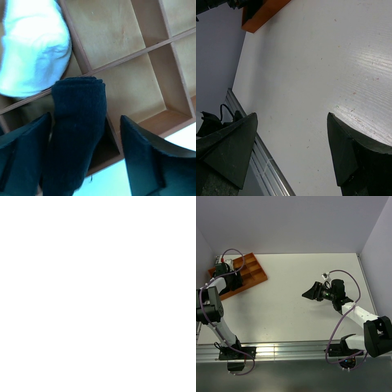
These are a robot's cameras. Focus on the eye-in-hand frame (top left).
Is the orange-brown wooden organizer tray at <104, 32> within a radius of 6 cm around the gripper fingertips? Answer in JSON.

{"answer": false}

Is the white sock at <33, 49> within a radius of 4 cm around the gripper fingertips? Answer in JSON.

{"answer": false}

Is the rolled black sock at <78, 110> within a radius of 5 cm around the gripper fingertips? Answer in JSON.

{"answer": true}

